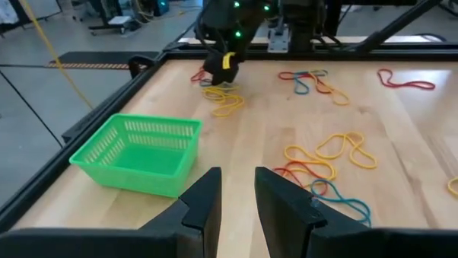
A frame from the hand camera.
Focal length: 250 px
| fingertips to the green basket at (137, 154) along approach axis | 266 mm. |
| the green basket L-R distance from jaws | Left 138 mm. |
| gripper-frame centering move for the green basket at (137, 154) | Left 138 mm / down 103 mm. |
